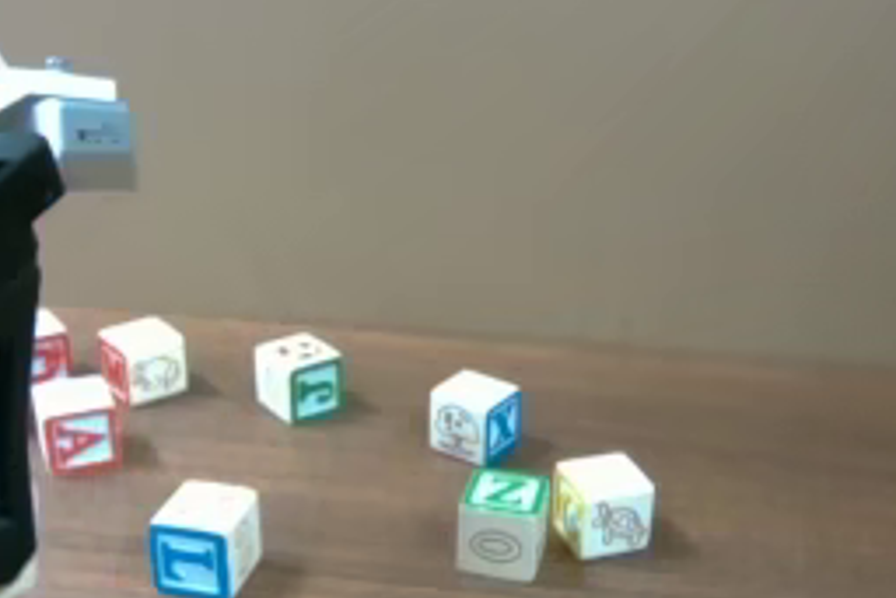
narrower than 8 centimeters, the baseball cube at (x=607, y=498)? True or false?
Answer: true
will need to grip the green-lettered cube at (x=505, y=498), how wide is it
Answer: To grasp the green-lettered cube at (x=505, y=498), the gripper must open about 3.2 centimeters.
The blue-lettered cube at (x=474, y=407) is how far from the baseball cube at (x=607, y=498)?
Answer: The direct distance between the baseball cube at (x=607, y=498) and the blue-lettered cube at (x=474, y=407) works out to 9.1 centimeters.
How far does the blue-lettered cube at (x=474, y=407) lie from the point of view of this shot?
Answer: In camera coordinates, the blue-lettered cube at (x=474, y=407) has a depth of 50.6 centimeters.
